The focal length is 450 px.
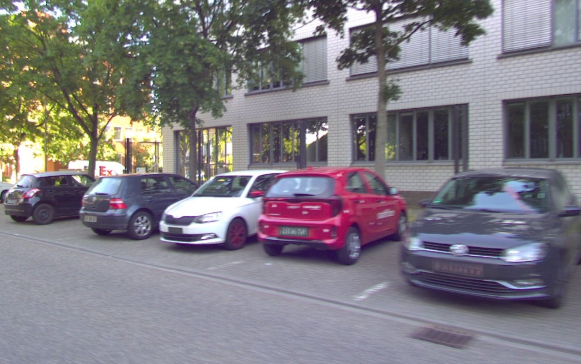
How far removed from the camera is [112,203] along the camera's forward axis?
30.7ft

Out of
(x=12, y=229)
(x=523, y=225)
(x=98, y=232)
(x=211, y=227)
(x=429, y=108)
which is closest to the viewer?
(x=523, y=225)

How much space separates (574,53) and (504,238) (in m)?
12.4

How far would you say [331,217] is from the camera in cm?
690

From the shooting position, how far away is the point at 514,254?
4.82 metres

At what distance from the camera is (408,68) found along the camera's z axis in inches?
704

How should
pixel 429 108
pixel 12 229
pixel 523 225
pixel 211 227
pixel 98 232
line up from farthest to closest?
1. pixel 429 108
2. pixel 12 229
3. pixel 98 232
4. pixel 211 227
5. pixel 523 225

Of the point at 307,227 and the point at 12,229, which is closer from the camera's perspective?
the point at 307,227

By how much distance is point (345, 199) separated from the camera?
704 centimetres

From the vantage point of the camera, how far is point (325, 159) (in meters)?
22.1

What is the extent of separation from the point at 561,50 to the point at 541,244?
12.5m

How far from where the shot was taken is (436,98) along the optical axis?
17.2 m

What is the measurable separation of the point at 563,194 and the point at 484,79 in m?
10.7

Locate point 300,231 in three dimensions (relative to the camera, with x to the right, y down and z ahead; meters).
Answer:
(0.13, 0.74, 7.09)

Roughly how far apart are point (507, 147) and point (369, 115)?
507 centimetres

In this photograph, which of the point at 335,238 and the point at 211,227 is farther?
the point at 211,227

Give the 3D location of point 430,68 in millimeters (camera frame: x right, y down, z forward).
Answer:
(5145, -4130, 17490)

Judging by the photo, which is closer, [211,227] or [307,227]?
[307,227]

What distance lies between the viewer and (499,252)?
4.92 meters

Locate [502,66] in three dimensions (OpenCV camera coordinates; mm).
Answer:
(6991, -3762, 15952)

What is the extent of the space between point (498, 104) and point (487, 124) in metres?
0.72

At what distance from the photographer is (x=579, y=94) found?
1483cm

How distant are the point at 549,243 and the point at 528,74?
12459mm
